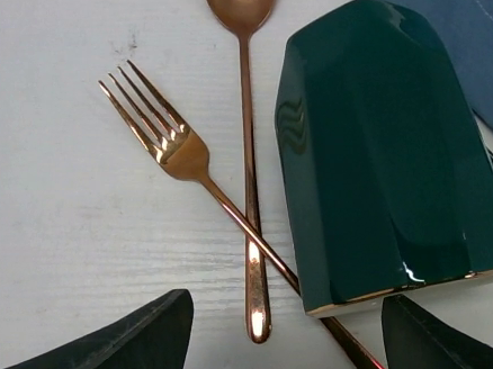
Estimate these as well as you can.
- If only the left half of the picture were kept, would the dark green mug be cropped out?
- yes
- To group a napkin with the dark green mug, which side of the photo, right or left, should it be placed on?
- right
